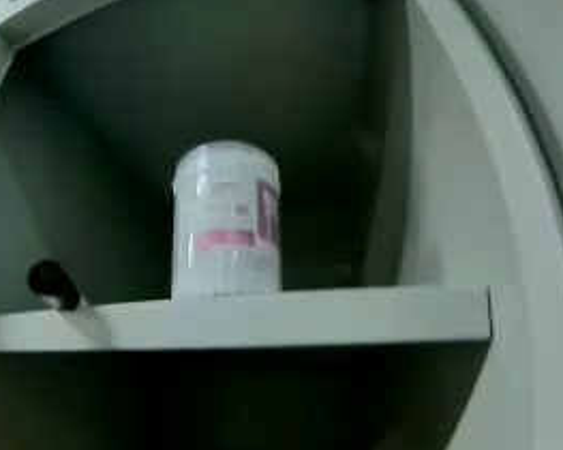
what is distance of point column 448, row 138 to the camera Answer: 161 millimeters
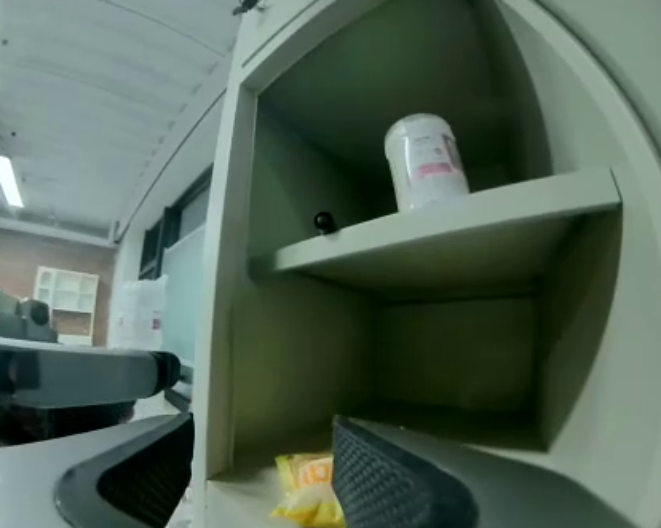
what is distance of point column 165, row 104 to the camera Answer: 1536 millimeters
